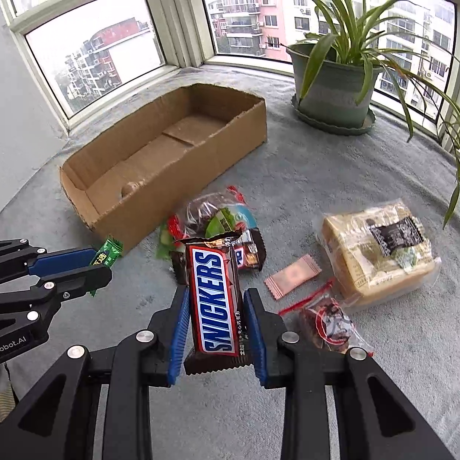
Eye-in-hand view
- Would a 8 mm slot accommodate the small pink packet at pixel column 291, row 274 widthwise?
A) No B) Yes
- A
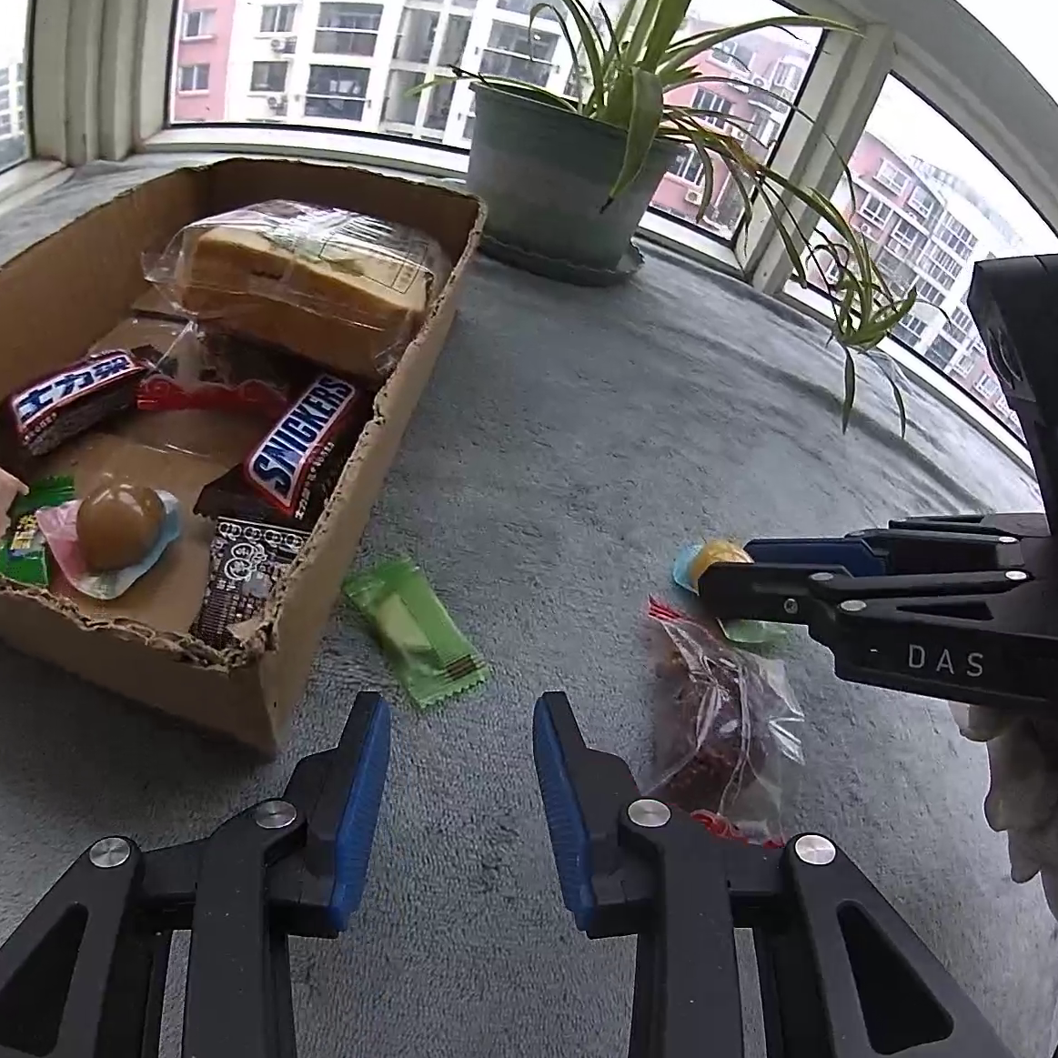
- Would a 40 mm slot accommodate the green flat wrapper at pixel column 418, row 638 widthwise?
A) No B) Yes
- B
